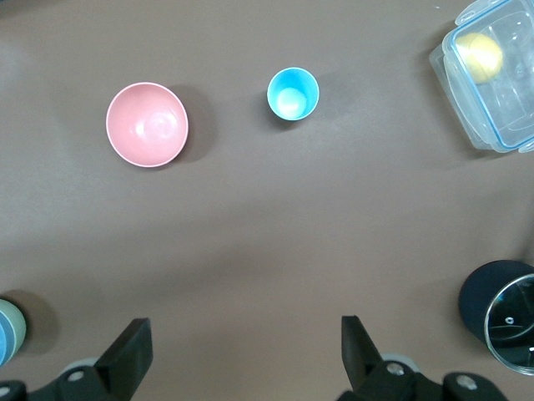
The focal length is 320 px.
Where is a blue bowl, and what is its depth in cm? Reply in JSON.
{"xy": [294, 88], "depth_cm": 55.0}
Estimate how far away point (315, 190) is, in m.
0.57
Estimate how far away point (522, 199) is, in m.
0.56
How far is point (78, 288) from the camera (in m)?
0.62
